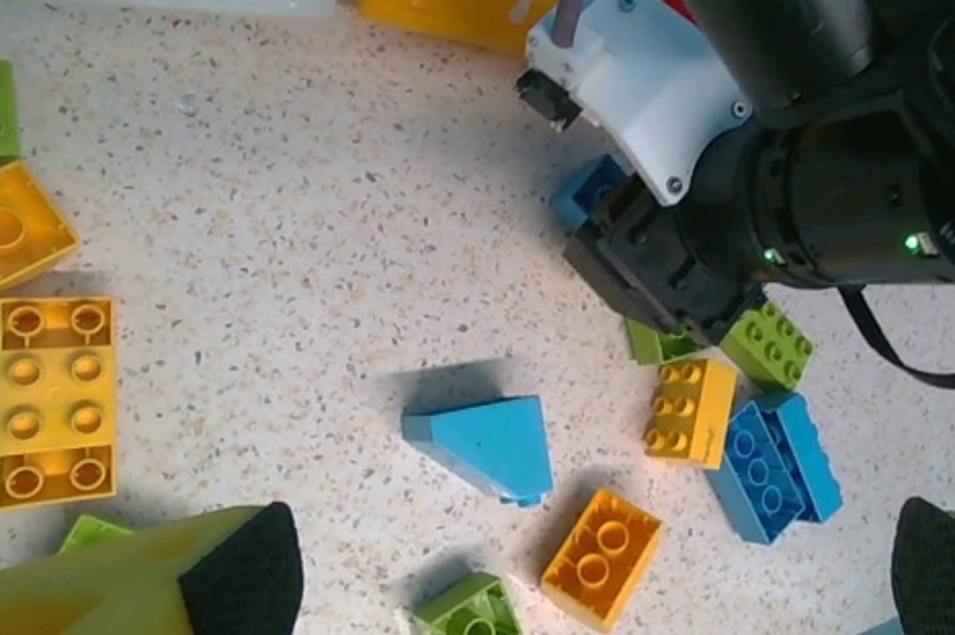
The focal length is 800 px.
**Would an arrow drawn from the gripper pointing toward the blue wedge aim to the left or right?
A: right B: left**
B

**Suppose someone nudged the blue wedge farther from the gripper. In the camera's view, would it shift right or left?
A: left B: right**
A

